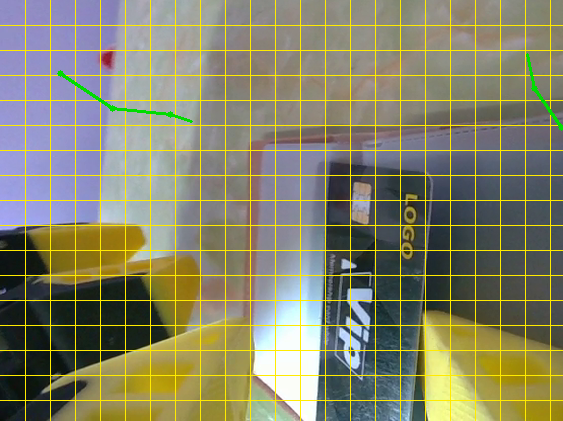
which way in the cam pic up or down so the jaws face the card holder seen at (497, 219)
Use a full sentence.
To aim directly at the card holder seen at (497, 219), the end effector must shift, in its own camera frame, up.
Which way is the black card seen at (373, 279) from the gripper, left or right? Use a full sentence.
Compared with the jaws, the black card seen at (373, 279) is off to the right.
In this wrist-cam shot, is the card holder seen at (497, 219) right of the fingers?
yes
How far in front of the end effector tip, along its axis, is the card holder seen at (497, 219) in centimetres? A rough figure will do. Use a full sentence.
In the pointing direction, the distance still to close between the jaws and the card holder seen at (497, 219) is 1 cm.
